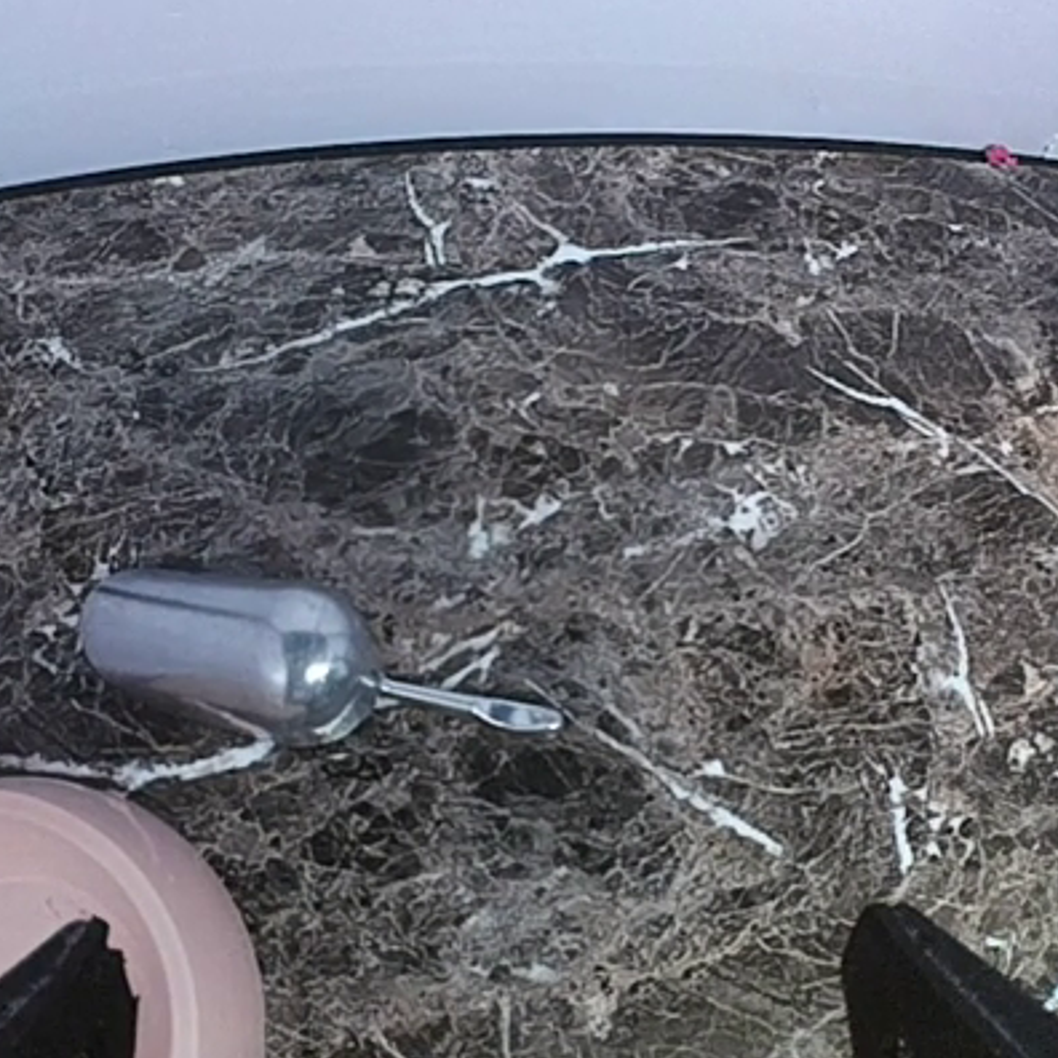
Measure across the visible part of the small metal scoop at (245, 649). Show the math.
True size ≈ 17.2 cm
Edges: (87, 604), (539, 734)
Size in the image = √((539 − 87)² + (734 − 604)²) = 470 px
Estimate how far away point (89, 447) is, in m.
0.372
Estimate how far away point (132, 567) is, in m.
0.346
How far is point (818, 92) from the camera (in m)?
0.518
